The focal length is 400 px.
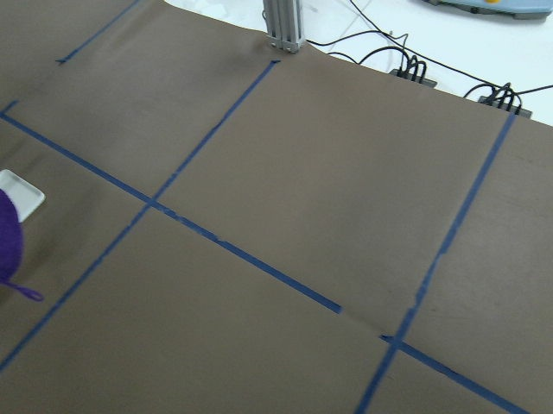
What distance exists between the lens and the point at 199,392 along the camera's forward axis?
1.497ft

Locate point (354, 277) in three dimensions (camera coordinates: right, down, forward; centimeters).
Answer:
(9.7, 9.1, 50.5)

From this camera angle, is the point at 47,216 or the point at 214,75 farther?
the point at 214,75

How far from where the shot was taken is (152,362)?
1.572ft

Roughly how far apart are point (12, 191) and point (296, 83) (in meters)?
0.500

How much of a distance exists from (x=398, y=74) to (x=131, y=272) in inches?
23.03

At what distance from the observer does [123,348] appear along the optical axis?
1.616 ft

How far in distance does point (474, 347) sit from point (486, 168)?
252 millimetres

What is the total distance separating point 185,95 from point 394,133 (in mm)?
368

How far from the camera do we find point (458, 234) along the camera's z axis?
0.519m

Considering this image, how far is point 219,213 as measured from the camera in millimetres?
577

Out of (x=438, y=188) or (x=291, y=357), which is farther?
(x=438, y=188)

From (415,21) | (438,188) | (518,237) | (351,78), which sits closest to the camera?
(518,237)

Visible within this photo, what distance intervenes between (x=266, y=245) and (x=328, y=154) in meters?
0.174

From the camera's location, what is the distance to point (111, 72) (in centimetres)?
76.9

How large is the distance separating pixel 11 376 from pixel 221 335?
0.265 metres

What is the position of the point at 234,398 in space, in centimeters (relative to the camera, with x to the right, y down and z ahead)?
(-4.8, 21.7, 44.9)

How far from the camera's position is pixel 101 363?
48.6 centimetres

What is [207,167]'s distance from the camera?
0.622 m

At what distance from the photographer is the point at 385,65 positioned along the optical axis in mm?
829

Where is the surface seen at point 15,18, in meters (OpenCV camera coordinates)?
(-0.605, -0.432, 0.915)

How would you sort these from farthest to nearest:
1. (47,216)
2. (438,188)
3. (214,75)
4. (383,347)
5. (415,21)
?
(415,21) → (214,75) → (47,216) → (438,188) → (383,347)

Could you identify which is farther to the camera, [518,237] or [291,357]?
[518,237]
